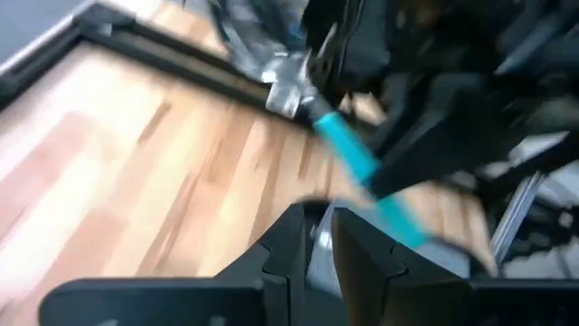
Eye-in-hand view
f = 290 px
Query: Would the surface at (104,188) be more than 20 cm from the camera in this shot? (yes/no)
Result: yes
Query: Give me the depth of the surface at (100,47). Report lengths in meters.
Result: approx. 0.430 m
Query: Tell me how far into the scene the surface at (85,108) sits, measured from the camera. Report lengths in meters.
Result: approx. 0.371 m
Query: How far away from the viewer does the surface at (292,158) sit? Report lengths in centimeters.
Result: approx. 45.0 cm
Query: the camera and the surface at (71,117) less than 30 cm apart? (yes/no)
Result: no
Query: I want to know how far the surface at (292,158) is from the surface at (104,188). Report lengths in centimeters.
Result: approx. 24.8 cm
